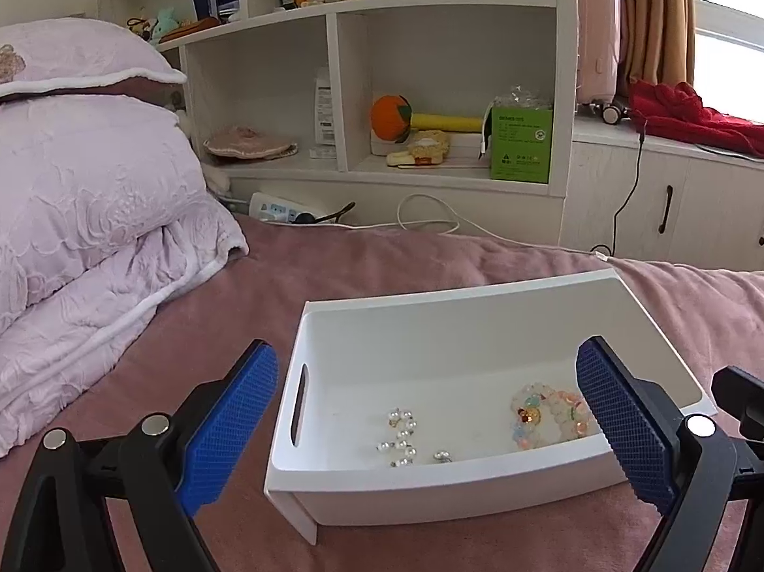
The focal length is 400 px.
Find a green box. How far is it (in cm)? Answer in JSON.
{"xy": [519, 141], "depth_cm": 60.0}
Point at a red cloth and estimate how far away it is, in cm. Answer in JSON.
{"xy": [661, 109], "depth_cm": 93.8}
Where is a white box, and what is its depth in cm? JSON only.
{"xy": [450, 356], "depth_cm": 36.6}
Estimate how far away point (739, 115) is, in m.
1.227
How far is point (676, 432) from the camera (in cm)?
6.9
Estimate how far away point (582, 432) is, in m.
0.300
